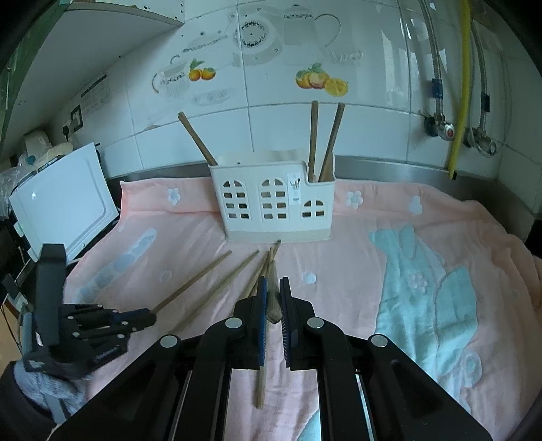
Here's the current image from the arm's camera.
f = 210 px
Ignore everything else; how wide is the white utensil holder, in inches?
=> 7.3
